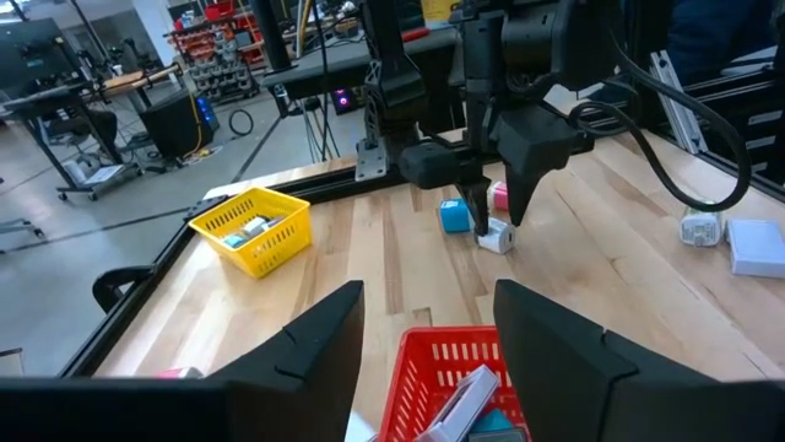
vertical offset, wrist-cam image, gripper line to the red tray located at (437, 356) Answer: down 0.130 meters
How far should you strafe to line up with the red tray located at (437, 356)? Answer: right 0.019 meters
fingertips to the red tray located at (437, 356), forward component along the gripper's pointing direction only? Answer: approx. 0.137 meters
